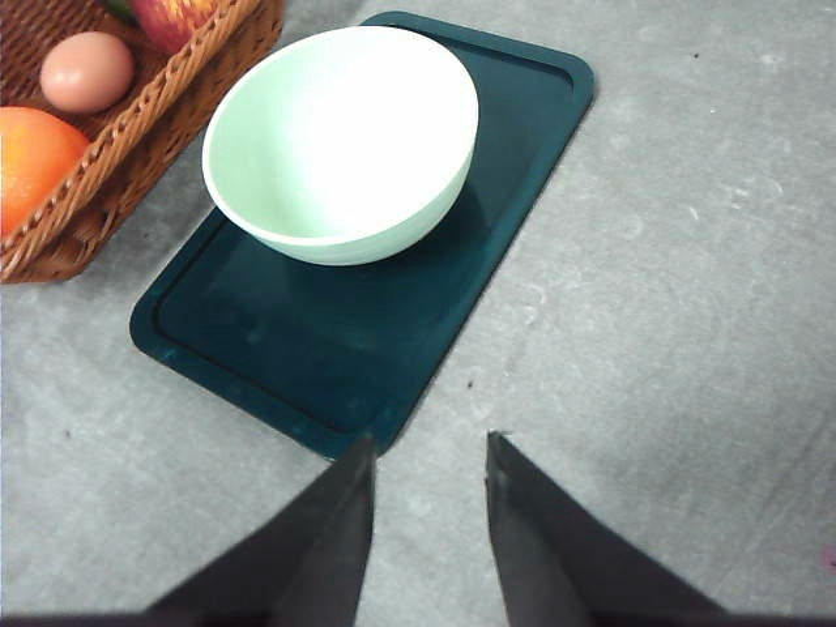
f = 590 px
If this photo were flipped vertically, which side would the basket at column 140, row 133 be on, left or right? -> left
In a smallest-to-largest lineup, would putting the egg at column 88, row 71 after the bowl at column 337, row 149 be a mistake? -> yes
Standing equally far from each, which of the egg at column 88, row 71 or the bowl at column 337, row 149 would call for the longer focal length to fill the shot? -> the egg
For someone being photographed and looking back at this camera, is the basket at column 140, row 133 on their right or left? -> right
